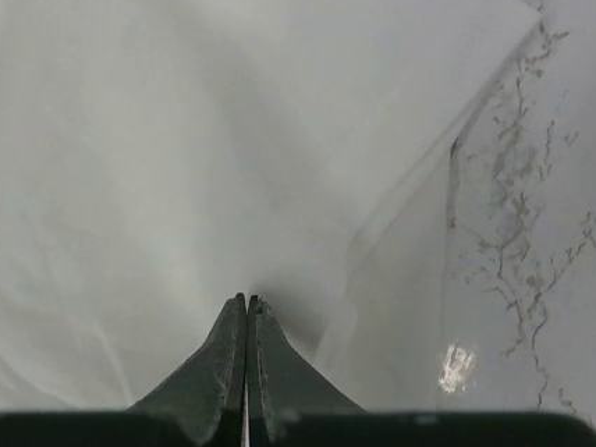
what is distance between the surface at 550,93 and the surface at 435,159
3.8 centimetres
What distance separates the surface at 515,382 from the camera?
17.2 centimetres
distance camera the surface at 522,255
17.1 centimetres
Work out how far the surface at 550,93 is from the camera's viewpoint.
16.8 centimetres
